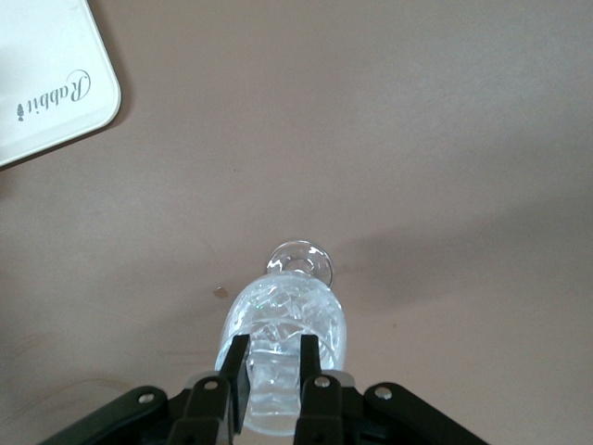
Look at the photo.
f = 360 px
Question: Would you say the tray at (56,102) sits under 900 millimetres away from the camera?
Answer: Yes

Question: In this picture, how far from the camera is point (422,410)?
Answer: 100 millimetres

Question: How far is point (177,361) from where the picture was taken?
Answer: 389 millimetres

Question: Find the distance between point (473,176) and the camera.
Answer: 347 millimetres

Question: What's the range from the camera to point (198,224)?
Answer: 369 millimetres

